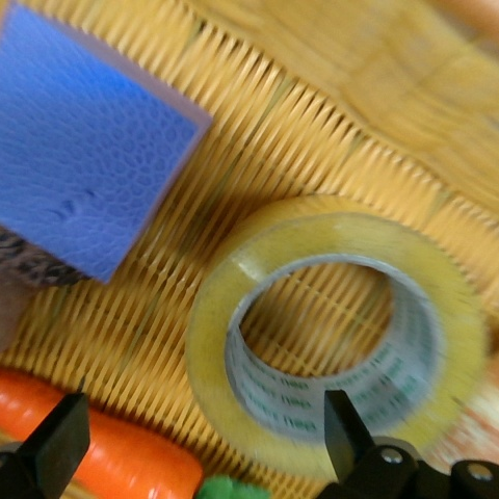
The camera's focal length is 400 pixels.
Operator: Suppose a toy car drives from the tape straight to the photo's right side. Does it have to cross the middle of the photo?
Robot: No.
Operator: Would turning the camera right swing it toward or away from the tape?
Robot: Toward.
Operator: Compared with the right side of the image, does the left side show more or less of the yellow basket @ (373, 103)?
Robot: Less.
